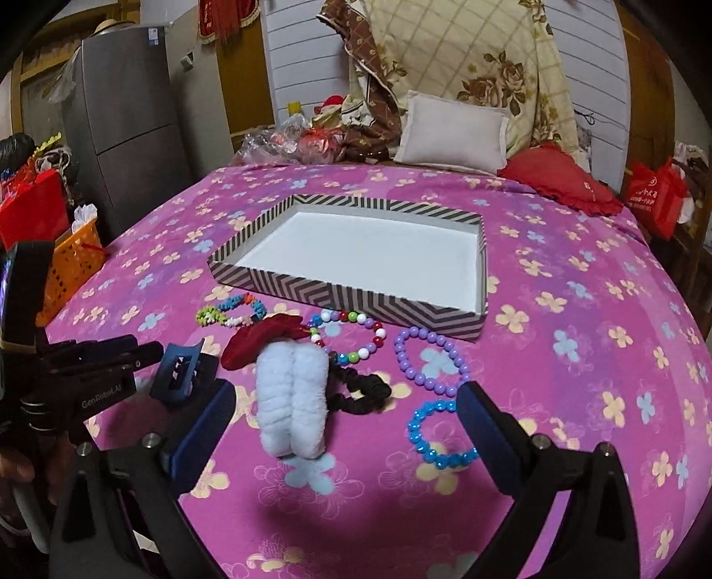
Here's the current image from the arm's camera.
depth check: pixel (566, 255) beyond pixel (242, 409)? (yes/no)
yes
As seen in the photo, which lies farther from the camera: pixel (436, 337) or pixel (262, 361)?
pixel (436, 337)
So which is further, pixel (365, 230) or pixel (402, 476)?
pixel (365, 230)
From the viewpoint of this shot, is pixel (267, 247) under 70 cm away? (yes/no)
yes
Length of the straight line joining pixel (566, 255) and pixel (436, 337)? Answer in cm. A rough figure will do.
31 cm
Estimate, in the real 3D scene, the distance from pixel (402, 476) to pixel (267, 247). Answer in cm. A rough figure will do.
35 cm
